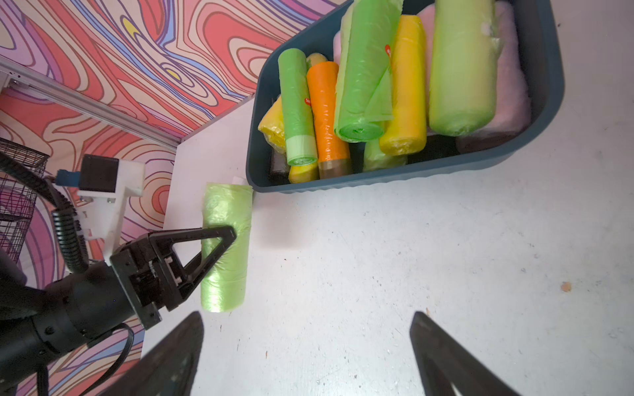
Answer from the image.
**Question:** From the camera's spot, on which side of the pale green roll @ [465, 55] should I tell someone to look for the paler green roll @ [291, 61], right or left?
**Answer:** left

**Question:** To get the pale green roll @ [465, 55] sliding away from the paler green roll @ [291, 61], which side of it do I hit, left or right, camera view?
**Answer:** left

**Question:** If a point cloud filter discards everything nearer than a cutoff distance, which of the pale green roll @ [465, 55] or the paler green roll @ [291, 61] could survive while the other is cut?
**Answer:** the paler green roll

